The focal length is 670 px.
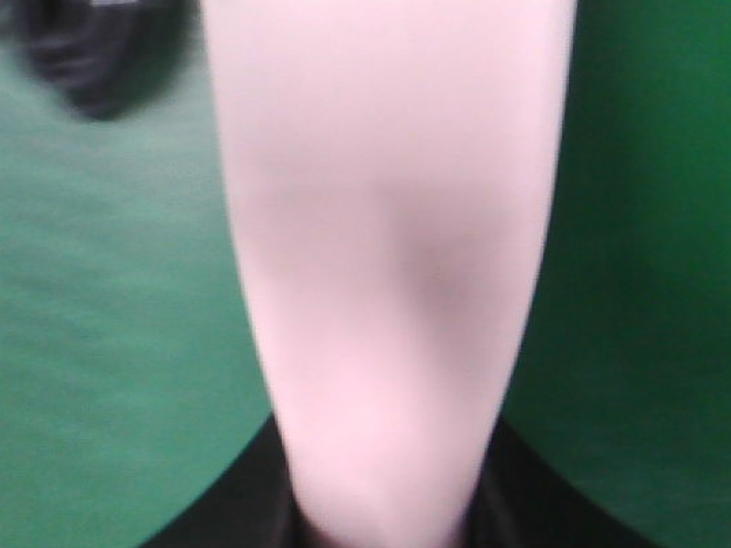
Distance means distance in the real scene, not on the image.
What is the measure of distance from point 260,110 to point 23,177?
0.468ft

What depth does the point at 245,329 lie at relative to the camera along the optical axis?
0.670ft

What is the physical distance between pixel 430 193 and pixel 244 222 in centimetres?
2.4

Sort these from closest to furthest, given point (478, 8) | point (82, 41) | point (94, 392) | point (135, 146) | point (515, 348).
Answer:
point (478, 8) < point (515, 348) < point (82, 41) < point (135, 146) < point (94, 392)

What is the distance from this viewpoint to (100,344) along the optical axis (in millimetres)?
208

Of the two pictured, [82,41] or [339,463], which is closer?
[339,463]

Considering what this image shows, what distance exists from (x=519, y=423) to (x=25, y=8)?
174 millimetres

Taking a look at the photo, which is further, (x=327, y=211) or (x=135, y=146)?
(x=135, y=146)

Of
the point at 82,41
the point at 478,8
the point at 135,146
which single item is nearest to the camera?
the point at 478,8

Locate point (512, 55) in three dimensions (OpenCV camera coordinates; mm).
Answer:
(17, -25, 78)

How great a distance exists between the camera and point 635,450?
210mm

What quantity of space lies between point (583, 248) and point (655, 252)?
2.0 centimetres

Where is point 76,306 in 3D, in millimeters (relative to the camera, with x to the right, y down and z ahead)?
(-86, 10, 204)

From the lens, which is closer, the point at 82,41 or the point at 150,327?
the point at 82,41

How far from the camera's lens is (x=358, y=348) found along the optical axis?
83 mm

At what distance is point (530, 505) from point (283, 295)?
0.126 feet

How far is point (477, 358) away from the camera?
8.7 centimetres

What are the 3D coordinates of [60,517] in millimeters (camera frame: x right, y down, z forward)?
(-100, 80, 226)

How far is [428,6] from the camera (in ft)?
0.24

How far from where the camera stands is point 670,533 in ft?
0.72

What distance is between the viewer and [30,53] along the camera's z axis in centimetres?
16.0

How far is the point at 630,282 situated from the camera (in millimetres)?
195

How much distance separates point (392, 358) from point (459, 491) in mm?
25
